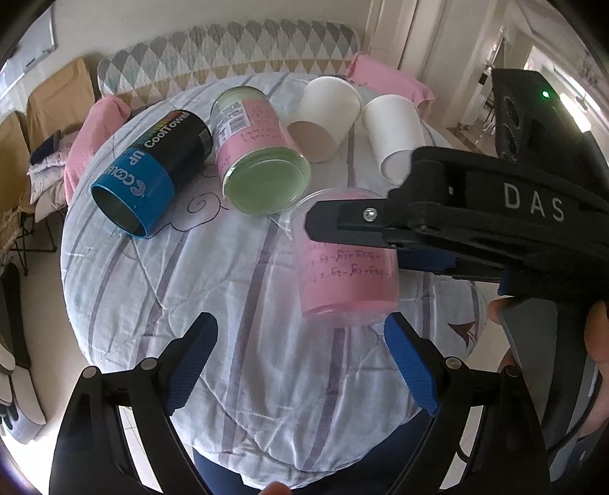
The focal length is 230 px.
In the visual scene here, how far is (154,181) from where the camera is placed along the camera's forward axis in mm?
142

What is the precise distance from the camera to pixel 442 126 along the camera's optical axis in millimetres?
1908

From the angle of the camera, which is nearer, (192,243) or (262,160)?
(262,160)

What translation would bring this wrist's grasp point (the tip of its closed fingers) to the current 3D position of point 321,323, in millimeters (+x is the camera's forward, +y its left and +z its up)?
(9, -14, -10)

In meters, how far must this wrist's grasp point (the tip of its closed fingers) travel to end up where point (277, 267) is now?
0.04

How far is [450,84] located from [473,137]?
30.97 inches

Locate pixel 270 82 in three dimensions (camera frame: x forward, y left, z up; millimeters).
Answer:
(334, 50, 296)

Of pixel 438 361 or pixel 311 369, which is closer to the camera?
pixel 438 361

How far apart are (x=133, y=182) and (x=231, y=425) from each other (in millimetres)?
171

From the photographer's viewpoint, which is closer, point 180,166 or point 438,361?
point 438,361

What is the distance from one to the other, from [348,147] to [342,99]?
5.9cm

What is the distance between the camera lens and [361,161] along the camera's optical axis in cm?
23.6

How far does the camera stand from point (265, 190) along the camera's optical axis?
0.530ft

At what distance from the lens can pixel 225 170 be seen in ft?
0.47

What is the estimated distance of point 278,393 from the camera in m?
0.12

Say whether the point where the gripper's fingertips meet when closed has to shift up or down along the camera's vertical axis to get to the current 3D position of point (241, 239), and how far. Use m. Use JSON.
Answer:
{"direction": "up", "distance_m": 0.043}

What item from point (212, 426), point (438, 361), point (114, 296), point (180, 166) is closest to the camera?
point (438, 361)

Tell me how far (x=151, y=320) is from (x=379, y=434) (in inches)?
6.81

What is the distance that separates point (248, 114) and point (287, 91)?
0.728 feet

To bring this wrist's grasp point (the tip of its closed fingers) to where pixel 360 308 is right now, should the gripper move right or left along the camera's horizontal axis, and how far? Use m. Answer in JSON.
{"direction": "right", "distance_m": 0.031}

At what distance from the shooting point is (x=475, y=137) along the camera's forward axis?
6.589ft

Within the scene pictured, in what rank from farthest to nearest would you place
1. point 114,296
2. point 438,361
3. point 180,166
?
1. point 180,166
2. point 114,296
3. point 438,361

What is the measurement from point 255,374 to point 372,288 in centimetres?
8.5

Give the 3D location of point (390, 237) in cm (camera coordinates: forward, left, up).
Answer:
(7.4, -3.0, 0.5)

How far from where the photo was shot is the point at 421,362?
72mm

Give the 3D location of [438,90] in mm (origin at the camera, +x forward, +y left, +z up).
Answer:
(1702, -1456, 1670)

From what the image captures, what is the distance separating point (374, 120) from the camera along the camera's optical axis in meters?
0.21
